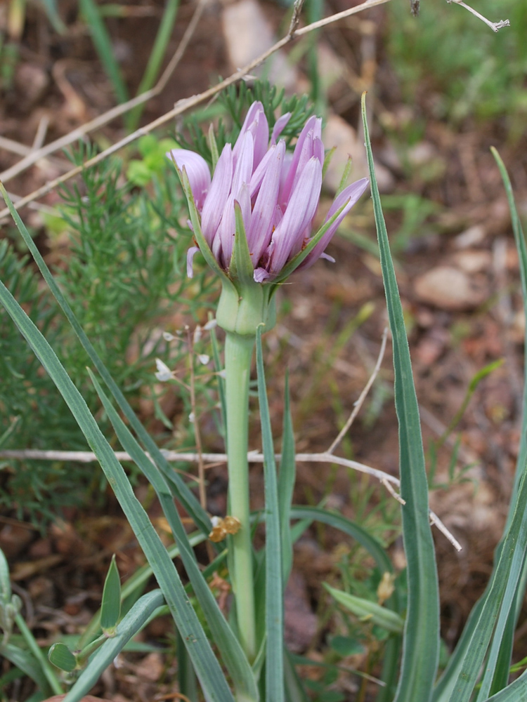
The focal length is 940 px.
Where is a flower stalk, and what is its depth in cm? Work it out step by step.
Pixel: (251, 271)
Edges: (247, 654), (260, 107)
Size in pixels = √((260 − 247)² + (654 − 107)²) = 547 px
True size ≈ 14.2 cm
Depth = focal length × true size / size in pixels = 940 × 14.2 / 547 = 24.4 cm
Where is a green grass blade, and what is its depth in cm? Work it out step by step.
Pixel: (287, 487)
Edges: (284, 586), (287, 375)
Size in pixels = √((287 − 284)² + (586 − 375)²) = 211 px
True size ≈ 6.2 cm
Depth = focal length × true size / size in pixels = 940 × 6.2 / 211 = 27.6 cm
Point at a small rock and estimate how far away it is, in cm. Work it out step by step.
Pixel: (450, 289)
Edges: (414, 282), (486, 296)
Size in pixels = √((486 − 414)² + (296 − 282)²) = 73 px
True size ≈ 4.2 cm
Depth = focal length × true size / size in pixels = 940 × 4.2 / 73 = 54.1 cm
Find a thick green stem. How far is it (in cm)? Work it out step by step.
Pixel: (239, 481)
Edges: (236, 335), (250, 660)
Size in pixels = √((250 − 236)² + (660 − 335)²) = 325 px
True size ≈ 9.1 cm
Depth = focal length × true size / size in pixels = 940 × 9.1 / 325 = 26.3 cm
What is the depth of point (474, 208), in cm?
59.2
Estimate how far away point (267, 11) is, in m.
0.633
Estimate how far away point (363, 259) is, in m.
0.559
